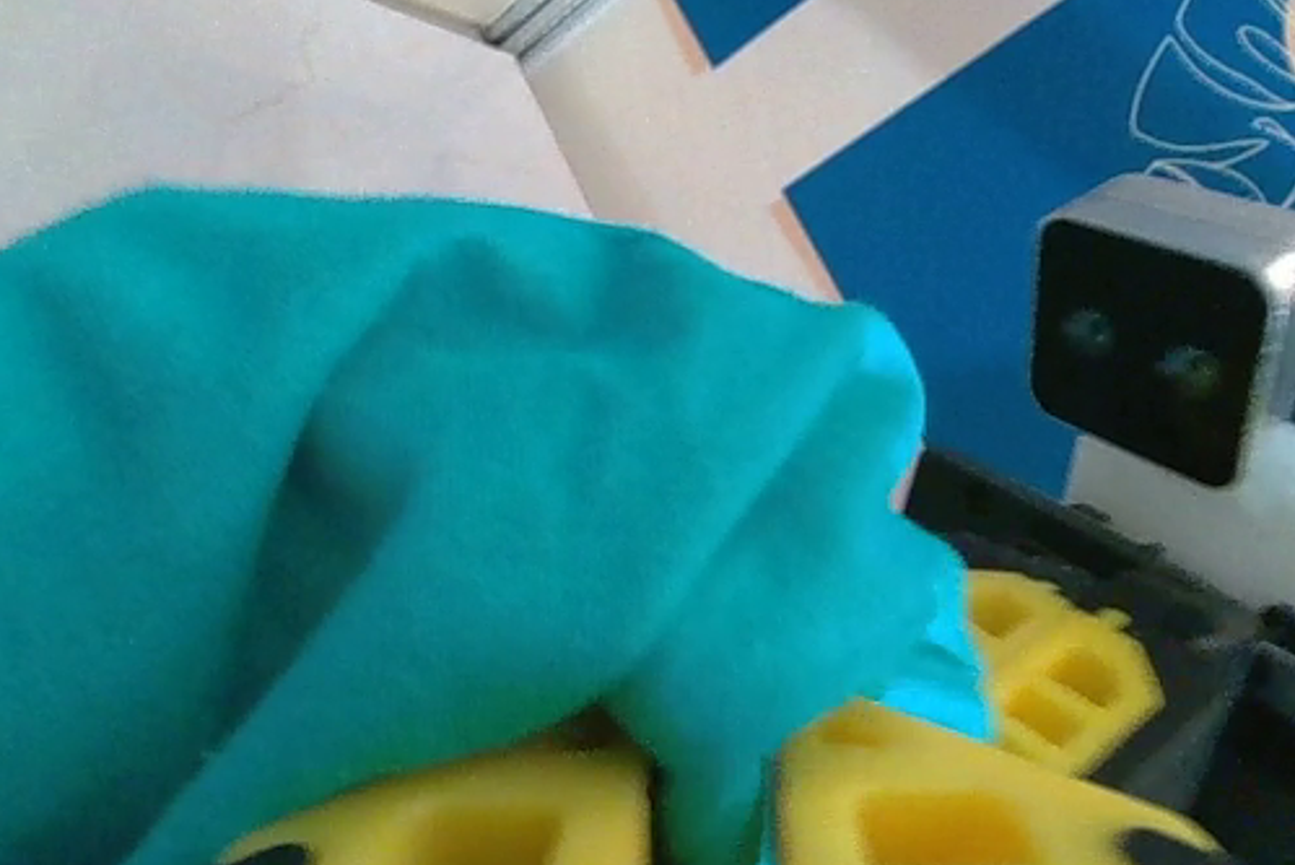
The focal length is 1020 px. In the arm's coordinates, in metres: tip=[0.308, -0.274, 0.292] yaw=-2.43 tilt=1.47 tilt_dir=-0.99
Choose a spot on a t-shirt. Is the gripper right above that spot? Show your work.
T-shirt: pixel (387, 429)
Spot straight below the gripper: below the image
Error right in the image ~ -0.043 m
Error up in the image ~ -0.001 m
Image right, in the arm's axes = (cos(yaw), sin(yaw)) = (cos(-2.43), sin(-2.43)) = (-0.757, -0.653)
Image up, in the arm's axes = (-sin(yaw), cos(yaw)) = (0.653, -0.757)
Move = error right * image right + error up * image up = -0.043 * (-0.757, -0.653) + (-0.001) * (0.653, -0.757) = (0.032, 0.029) m
New position = tip + move = (0.308, -0.274) + (0.032, 0.029) = (0.340, -0.245) m
Length of the move = sqrt(0.032**2 + 0.029**2) = 0.043 m
Lined up (within 0.02 m)? 0.043 >= 0.02, so no
